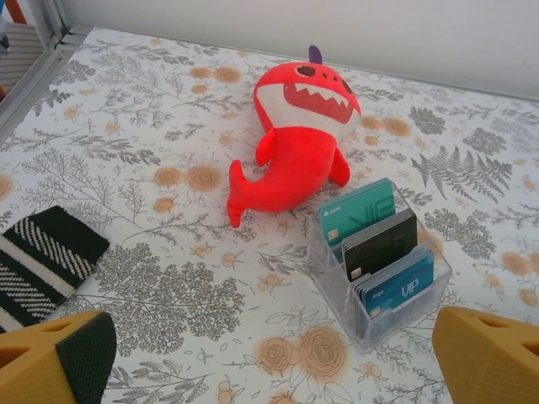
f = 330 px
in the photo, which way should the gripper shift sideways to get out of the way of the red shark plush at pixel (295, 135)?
Left
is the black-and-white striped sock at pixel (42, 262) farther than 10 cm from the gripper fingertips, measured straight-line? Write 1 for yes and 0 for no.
1
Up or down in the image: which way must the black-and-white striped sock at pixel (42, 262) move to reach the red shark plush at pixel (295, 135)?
Up
